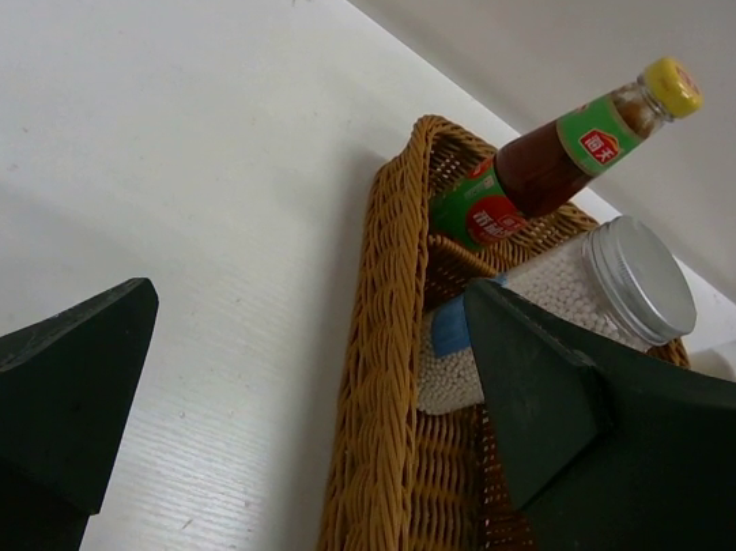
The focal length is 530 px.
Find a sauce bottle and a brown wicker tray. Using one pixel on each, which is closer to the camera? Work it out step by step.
Sauce bottle: at (542, 169), depth ≈ 31.6 cm
Brown wicker tray: at (391, 497), depth ≈ 21.2 cm
Comparison: 21.2 < 31.6
Closer: brown wicker tray
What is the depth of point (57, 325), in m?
0.106
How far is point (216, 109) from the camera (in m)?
0.355
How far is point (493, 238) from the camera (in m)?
0.359
